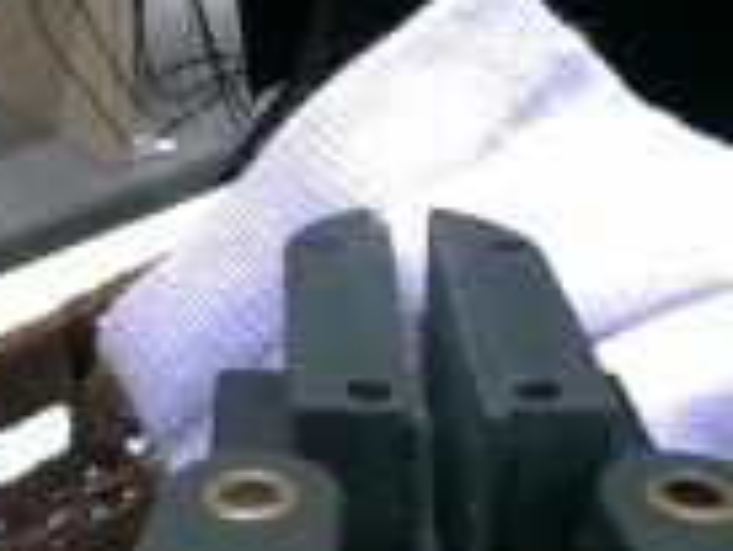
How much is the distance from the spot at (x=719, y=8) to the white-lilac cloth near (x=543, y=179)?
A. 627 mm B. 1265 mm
B
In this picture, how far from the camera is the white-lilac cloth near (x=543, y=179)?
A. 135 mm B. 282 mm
A
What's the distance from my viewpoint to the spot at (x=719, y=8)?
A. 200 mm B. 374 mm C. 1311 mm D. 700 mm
C
